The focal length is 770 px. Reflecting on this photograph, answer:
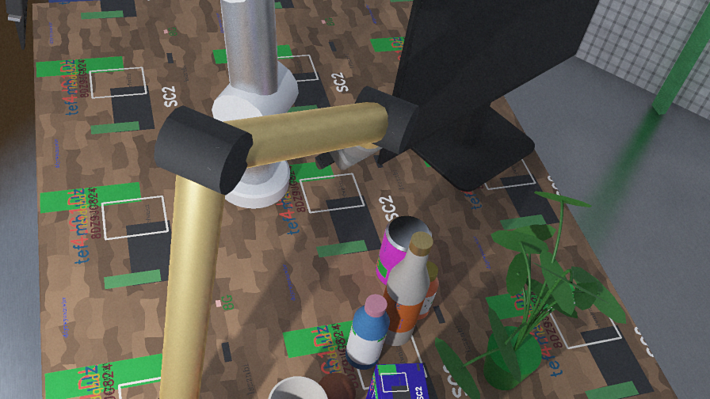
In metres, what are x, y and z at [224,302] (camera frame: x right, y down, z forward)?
(-0.204, 0.161, 1.205)

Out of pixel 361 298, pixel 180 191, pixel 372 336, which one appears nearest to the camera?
pixel 180 191

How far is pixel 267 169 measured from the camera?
4.289ft

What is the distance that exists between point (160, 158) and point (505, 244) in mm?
557

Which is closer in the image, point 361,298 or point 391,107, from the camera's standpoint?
point 391,107

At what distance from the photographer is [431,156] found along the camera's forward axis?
1.462 m

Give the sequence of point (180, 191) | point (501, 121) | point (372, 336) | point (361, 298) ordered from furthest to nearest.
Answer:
point (501, 121) > point (361, 298) > point (372, 336) > point (180, 191)

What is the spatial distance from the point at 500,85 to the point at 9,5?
0.850m

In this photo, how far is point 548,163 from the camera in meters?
2.844

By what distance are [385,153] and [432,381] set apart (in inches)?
14.74

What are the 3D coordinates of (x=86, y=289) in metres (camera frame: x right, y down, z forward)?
(-0.414, 0.139, 1.187)

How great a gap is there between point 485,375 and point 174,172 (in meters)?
0.671

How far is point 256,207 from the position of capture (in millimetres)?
1328

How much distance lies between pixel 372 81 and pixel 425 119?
13.25 inches

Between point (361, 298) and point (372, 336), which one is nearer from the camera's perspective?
point (372, 336)

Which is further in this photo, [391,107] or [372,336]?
[372,336]

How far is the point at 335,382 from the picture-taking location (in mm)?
1077

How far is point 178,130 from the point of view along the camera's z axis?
2.199 ft

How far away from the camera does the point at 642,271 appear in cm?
256.4

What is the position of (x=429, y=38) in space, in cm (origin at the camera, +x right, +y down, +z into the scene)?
(10.8, -23.6, 112.5)

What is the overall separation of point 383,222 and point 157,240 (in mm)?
386

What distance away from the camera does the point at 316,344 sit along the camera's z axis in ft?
3.860

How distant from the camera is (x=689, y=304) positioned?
2.497m
